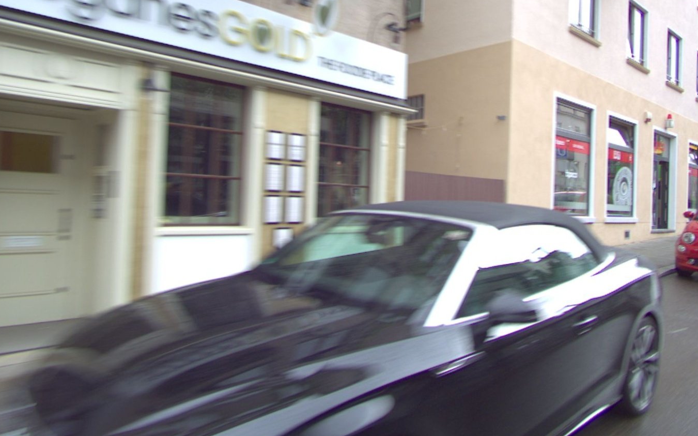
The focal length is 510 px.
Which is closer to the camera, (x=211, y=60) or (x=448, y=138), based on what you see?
(x=211, y=60)

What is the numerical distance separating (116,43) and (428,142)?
7.38 metres

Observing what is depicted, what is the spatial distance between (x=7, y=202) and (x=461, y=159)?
7.78 meters

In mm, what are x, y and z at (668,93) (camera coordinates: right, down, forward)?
(9276, -3501, 15202)

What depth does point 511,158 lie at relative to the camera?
946 cm

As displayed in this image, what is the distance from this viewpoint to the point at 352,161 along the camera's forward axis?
6.90 metres

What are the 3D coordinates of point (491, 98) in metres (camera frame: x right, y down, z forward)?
(2.69, -2.17, 9.70)

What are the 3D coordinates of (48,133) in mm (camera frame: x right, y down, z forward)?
(-3064, -825, 5053)

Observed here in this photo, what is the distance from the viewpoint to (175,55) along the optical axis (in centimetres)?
479

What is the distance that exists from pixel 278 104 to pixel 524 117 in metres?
5.68

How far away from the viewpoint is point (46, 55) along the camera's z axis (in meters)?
4.19

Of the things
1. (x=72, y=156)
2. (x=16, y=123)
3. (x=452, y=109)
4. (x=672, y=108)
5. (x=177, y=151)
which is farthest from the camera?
(x=672, y=108)

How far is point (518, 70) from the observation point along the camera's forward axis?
949 centimetres

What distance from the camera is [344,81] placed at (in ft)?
21.3

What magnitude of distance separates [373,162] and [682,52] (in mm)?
14261

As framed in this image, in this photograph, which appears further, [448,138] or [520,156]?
[448,138]

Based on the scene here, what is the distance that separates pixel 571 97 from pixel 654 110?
4.98m

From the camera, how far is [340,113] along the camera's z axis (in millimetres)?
7895

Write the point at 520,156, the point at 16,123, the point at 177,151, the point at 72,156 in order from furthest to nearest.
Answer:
the point at 177,151 > the point at 520,156 > the point at 72,156 > the point at 16,123

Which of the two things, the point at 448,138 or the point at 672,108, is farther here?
the point at 672,108

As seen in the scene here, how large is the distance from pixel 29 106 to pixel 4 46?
40.5 inches

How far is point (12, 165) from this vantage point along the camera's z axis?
234 inches

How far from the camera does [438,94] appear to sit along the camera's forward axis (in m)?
10.6
